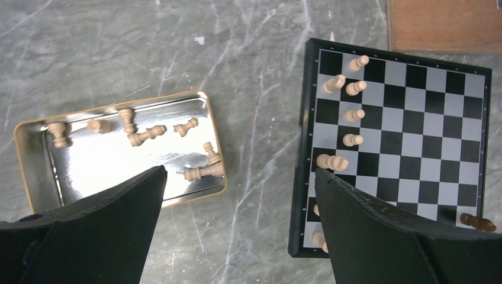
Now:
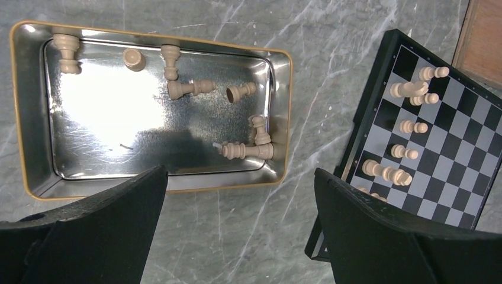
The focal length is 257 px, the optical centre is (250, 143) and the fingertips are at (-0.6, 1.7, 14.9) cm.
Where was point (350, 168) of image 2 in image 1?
[304, 167]
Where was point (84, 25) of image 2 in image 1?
[65, 113]
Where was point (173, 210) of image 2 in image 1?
[158, 232]
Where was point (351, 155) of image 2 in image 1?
[302, 154]
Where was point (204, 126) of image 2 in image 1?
[166, 161]
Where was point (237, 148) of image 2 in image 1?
[192, 172]
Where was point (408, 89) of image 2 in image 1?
[330, 84]
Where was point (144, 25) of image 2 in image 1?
[106, 100]
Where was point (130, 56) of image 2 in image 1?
[93, 125]
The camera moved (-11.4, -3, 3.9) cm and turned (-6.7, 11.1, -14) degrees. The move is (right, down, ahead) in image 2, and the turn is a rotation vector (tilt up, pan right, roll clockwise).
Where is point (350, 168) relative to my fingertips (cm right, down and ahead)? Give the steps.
In image 1: (304, 167)
Lens distortion: small
Corrected for the turn = (304, 167) rotated by (6.7, -11.1, 14) degrees = (250, 143)
Shift in x = 250 − 350 = -100 px
Pixels from centre = 250 − 250 = 0 px
Depth = (focal length × move right − pixels from centre × move ahead) ÷ shift = (257 × (-11.4) − 0 × 3.9) ÷ (-100) = (-2929.8 − 0) ÷ (-100) = -2929.8 ÷ (-100) = 29.3 cm
Right of the camera = (x − centre x) × depth ÷ focal length = (350 − 250) × 29.3 ÷ 257 = 11.4 cm
Down from the camera = (y − centre y) × depth ÷ focal length = (168 − 143) × 29.3 ÷ 257 = 2.9 cm
From the fingertips = (right, down, depth) − fingertips = (11.4, 2.9, 29.3) − (-0.6, 1.7, 14.9) = (12.0, 1.2, 14.4) cm
Would the fingertips close on that exact spot? no
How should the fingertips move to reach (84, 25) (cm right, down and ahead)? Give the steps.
In image 1: (65, 113)
Lens distortion: small
Corrected for the turn = (65, 113) rotated by (6.7, -11.1, 14) degrees = (-12, 12)
Shift in x = -12 − 84 = -96 px
Pixels from centre = -12 − 250 = -262 px
Depth = (focal length × move right − pixels from centre × move ahead) ÷ shift = (257 × (-11.4) − (-262) × 3.9) ÷ (-96) = (-2929.8 − (-1021.8)) ÷ (-96) = -1908 ÷ (-96) = 19.9 cm
Right of the camera ≈ -13.1 cm
Down from the camera ≈ -9.3 cm
From the fingertips = (right, down, depth) − fingertips = (-13.1, -9.3, 19.9) − (-0.6, 1.7, 14.9) = (-12.5, -11.0, 5.0) cm
Would the fingertips close on that exact spot? no
